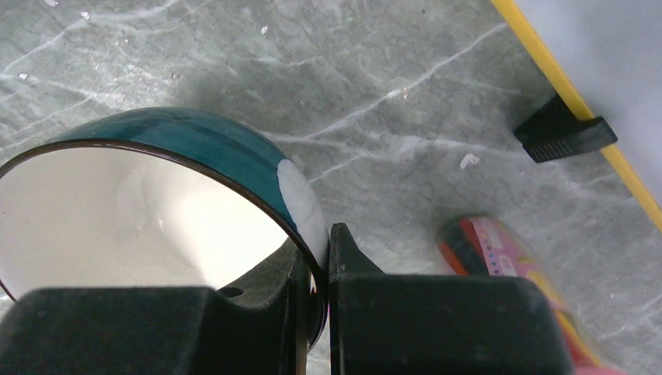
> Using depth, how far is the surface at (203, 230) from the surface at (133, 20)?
3.8 in
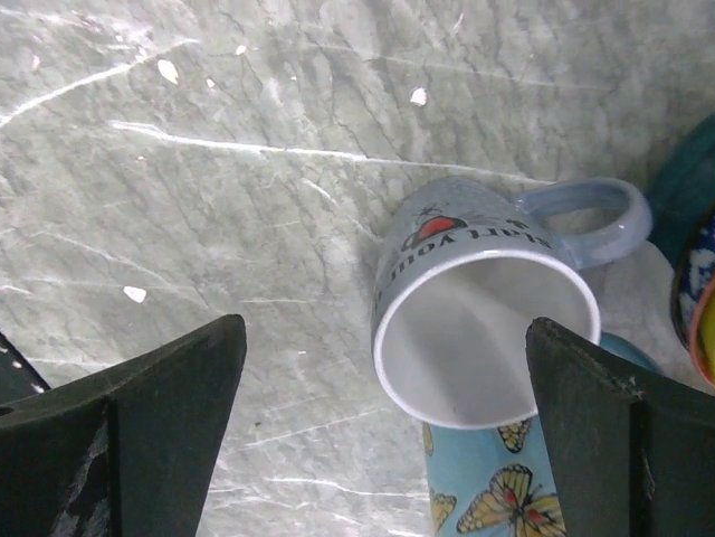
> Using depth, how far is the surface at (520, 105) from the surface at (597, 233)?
2.8 in
